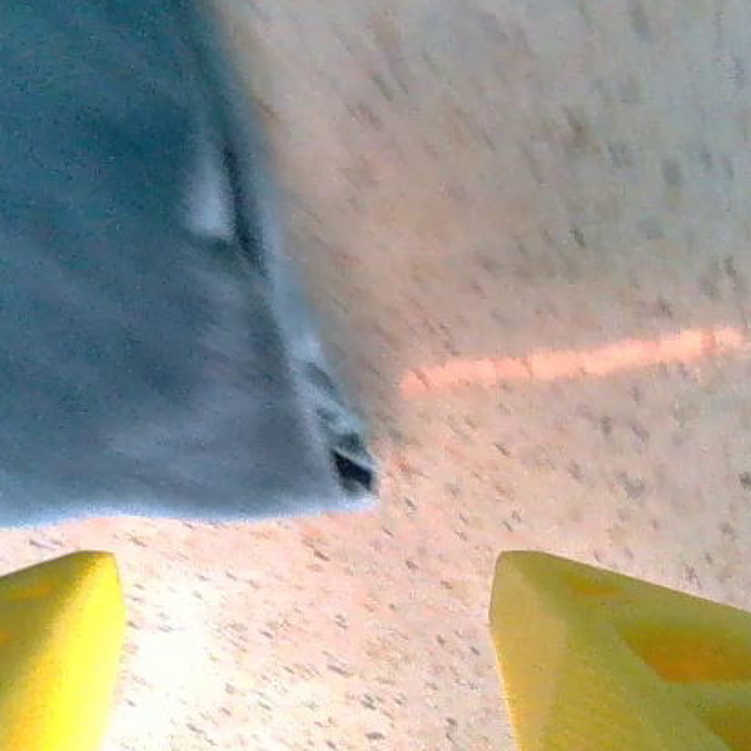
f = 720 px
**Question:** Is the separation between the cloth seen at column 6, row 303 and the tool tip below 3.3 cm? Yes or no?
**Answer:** no

